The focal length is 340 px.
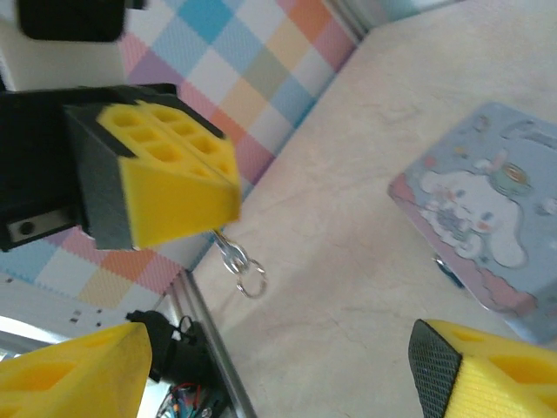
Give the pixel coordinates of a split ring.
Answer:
(251, 282)

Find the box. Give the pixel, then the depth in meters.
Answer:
(487,226), 0.258 meters

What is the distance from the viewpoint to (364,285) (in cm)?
40.8

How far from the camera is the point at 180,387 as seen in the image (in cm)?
51.6

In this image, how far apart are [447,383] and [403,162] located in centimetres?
43.6

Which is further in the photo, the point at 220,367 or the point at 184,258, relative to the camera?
the point at 184,258

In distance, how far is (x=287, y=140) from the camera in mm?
853

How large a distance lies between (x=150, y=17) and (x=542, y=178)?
0.70 metres

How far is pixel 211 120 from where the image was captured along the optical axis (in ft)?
2.50

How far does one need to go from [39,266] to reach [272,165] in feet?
1.73

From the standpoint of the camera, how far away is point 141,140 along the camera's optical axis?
5.04 inches

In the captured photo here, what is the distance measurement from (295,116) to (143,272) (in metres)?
0.52

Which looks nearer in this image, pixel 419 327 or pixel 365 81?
pixel 419 327

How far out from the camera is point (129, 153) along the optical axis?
4.52 inches

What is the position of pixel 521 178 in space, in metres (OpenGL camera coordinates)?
(0.188, 0.024, -0.258)

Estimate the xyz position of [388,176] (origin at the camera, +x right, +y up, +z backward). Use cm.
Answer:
(16.1, 4.8, -48.0)

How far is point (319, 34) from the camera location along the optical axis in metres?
0.81

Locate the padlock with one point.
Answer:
(446, 269)

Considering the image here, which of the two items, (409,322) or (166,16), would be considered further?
(166,16)

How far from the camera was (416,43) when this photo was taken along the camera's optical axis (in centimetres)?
61.7

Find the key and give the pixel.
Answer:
(229, 248)
